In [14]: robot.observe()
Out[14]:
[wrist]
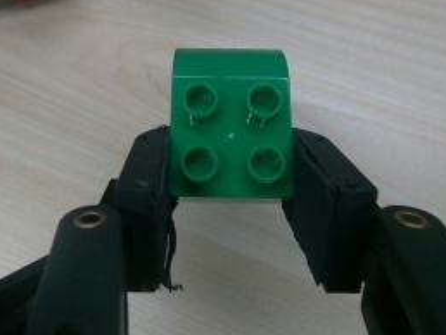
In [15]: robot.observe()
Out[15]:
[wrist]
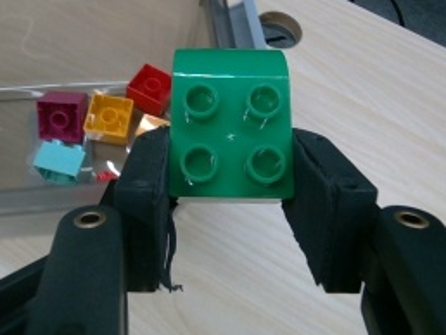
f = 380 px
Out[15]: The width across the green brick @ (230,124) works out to 3.1 centimeters.
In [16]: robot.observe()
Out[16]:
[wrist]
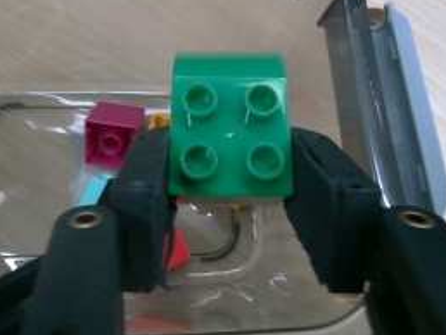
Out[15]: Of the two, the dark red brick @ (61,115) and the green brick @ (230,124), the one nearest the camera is the green brick.
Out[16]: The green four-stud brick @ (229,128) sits 9.6 centimeters from the camera.
